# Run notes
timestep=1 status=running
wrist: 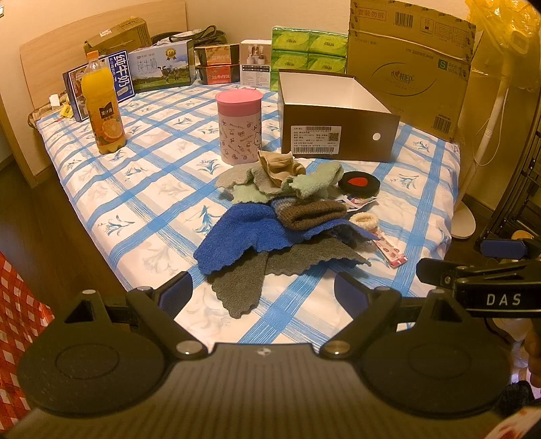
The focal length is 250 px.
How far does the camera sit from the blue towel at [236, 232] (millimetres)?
~329 mm
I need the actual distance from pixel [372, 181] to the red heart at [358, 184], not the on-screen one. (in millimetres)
~34 mm
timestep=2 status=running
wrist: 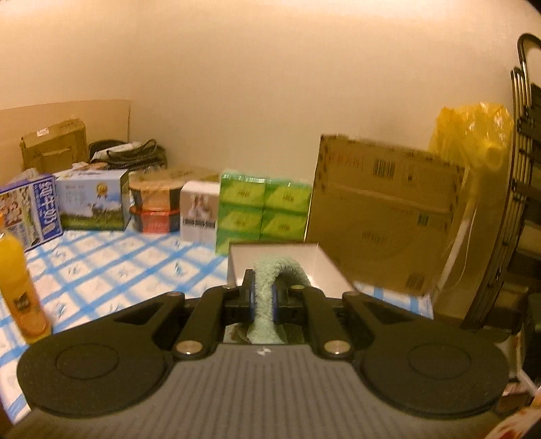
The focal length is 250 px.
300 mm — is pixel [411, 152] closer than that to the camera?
No
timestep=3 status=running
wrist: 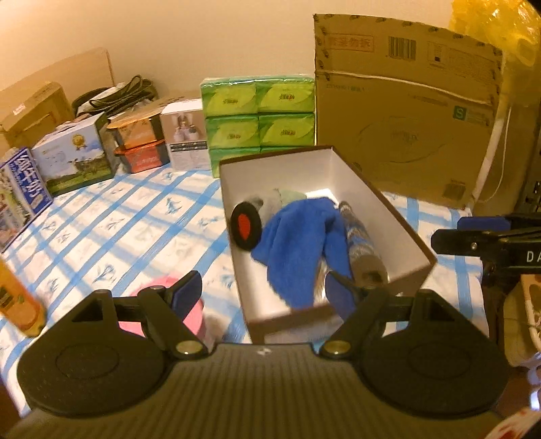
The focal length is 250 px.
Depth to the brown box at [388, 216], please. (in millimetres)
~359 mm
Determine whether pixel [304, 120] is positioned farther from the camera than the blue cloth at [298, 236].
Yes
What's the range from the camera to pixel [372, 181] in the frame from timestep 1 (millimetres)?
~446 mm
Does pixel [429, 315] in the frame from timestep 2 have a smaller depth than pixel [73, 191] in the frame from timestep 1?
No
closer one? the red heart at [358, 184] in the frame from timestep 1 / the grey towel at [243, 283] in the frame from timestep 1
The grey towel
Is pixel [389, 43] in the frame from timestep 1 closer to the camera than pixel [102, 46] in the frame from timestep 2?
Yes
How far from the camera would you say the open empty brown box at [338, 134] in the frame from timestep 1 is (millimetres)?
~475 mm
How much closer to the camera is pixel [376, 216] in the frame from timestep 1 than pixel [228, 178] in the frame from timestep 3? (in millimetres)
112 mm
